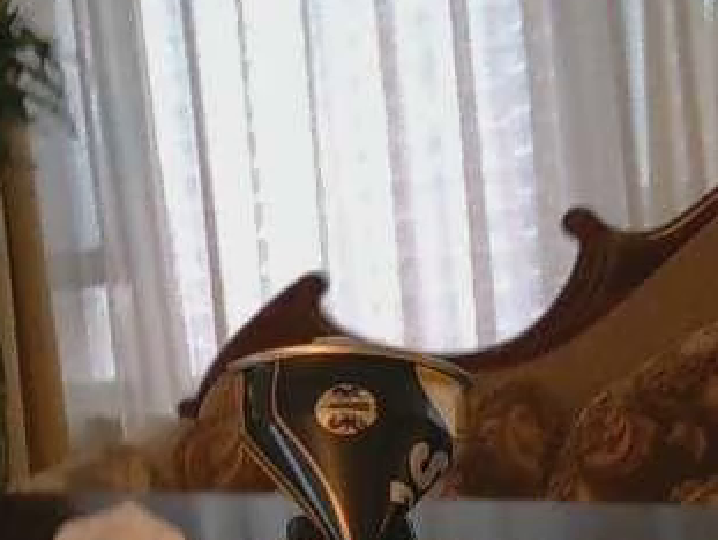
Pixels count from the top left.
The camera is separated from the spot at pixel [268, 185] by 2.58 meters.
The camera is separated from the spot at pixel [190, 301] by 2.68 meters.
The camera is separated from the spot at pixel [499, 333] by 2.37 meters.
